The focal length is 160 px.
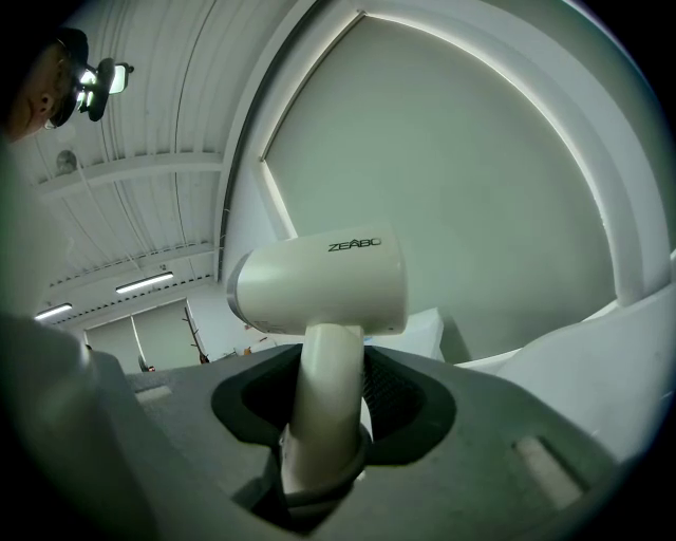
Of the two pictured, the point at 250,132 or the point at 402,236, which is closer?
the point at 402,236

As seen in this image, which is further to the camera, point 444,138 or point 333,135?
point 333,135

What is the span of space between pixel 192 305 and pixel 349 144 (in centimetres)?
493.6

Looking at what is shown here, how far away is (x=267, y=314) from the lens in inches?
3.61

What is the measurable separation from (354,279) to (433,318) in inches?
24.95

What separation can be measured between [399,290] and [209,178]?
2.318 m

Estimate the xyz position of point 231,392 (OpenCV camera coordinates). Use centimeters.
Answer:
(-3.7, 4.3, 4.1)

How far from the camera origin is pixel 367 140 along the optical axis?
662 millimetres

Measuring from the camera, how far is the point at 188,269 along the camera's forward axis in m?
2.868

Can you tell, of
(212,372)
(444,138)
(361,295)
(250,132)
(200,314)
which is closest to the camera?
(212,372)

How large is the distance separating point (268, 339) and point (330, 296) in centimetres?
204.9

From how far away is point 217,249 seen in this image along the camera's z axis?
2515 millimetres

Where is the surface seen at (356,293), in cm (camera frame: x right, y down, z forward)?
(0.9, 1.2, 7.9)

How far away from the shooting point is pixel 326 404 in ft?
0.226

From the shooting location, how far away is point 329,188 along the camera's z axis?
0.899 meters

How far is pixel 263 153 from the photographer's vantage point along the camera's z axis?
1253 millimetres

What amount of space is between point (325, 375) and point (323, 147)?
111.2cm

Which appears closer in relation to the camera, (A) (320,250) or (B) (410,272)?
(A) (320,250)

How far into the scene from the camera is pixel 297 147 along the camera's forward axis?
98.4cm

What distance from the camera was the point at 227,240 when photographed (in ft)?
7.387

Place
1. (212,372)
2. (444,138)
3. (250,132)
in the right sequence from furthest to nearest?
(250,132)
(444,138)
(212,372)

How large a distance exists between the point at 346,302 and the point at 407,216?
69.9cm

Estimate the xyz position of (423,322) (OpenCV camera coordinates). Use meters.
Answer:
(0.350, 0.219, 0.590)
